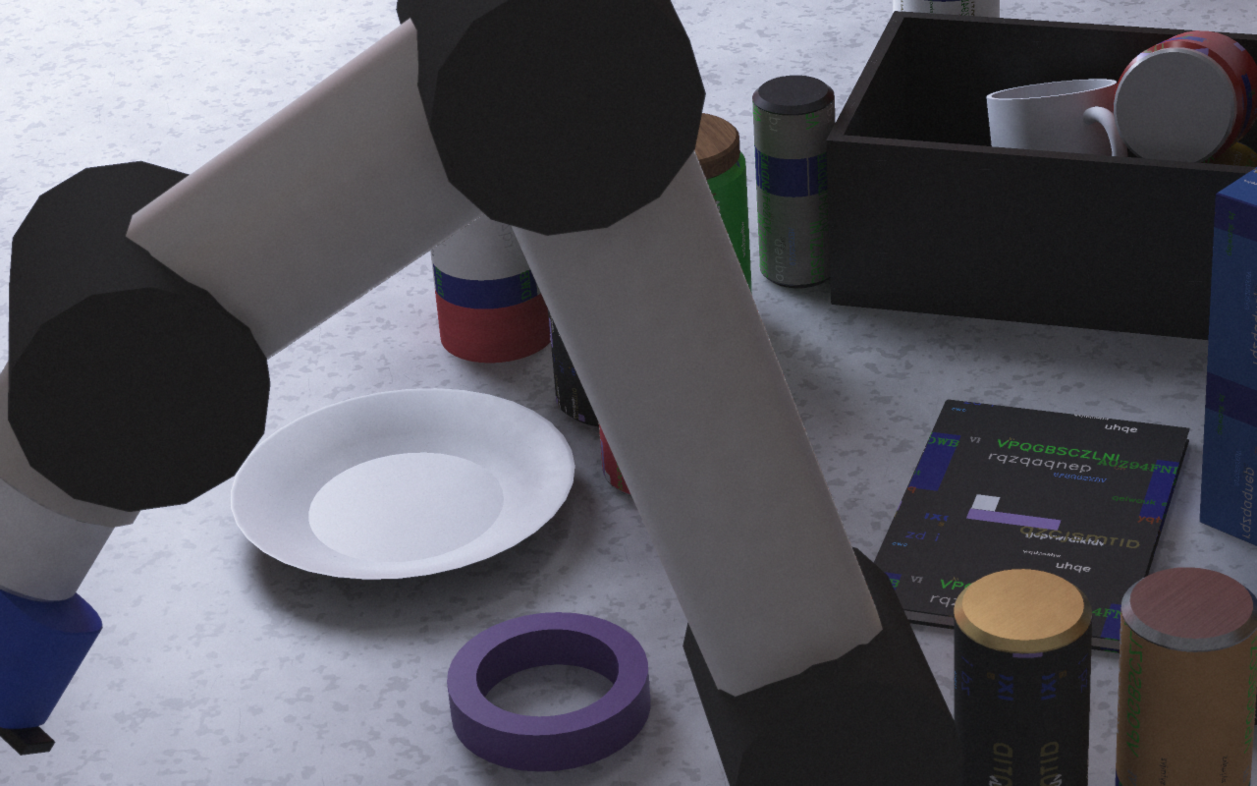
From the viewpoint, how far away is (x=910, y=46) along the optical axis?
77.82 inches

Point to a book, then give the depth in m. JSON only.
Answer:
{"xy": [1032, 507], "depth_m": 1.647}

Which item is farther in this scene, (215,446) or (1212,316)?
(1212,316)

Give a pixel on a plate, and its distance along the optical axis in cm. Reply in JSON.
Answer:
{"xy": [403, 483], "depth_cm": 172.0}

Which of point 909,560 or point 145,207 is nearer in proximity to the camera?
point 145,207

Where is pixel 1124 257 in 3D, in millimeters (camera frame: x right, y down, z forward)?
(311, -85, 1796)

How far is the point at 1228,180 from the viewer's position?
1.748 m

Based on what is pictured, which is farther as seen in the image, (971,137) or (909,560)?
(971,137)

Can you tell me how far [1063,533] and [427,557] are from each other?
363 millimetres

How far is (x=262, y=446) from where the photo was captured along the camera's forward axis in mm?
1730

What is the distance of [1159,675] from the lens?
4.462 ft

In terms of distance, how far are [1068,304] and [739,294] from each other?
2.338ft

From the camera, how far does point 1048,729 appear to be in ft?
4.522

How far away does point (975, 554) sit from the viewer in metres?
1.611

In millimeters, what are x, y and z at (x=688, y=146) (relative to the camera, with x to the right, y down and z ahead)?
(23, -92, 1073)

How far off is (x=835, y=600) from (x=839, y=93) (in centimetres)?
97.4

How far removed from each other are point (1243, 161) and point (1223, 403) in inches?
14.10

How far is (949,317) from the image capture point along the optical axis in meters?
1.854

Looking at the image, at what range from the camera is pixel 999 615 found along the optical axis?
1.372 m
